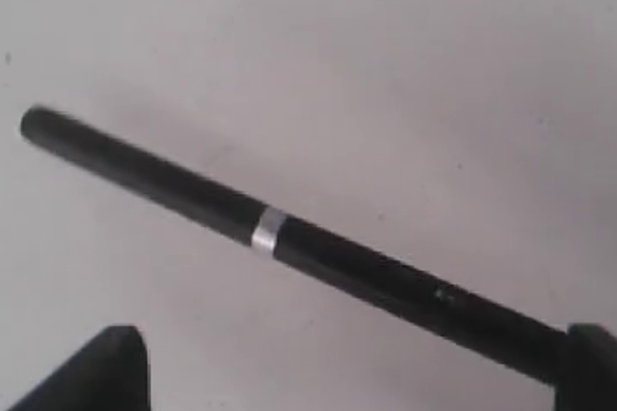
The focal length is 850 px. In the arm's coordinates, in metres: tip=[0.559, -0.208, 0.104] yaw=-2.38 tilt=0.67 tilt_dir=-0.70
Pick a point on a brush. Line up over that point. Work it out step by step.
Brush: pixel (347, 262)
Going straight down, the gripper lands at: (378, 402)
Offset right in the picture ≈ -0.004 m
Offset up in the picture ≈ 0.026 m
Picture right, in the arm's axes = (cos(yaw), sin(yaw)) = (cos(-2.38), sin(-2.38)) = (-0.724, -0.690)
Picture up, in the arm's axes = (-sin(yaw), cos(yaw)) = (0.690, -0.724)
Move = offset right * picture right + offset up * picture up = -0.004 * (-0.724, -0.690) + 0.026 * (0.690, -0.724) = (0.021, -0.016) m
Target = tip + move = (0.559, -0.208) + (0.021, -0.016) = (0.580, -0.224) m
Length of the move = sqrt(0.021^2 + (-0.016)^2) = 0.026 m
Already lined up (within 0.02 m)? 0.026 >= 0.02, so no
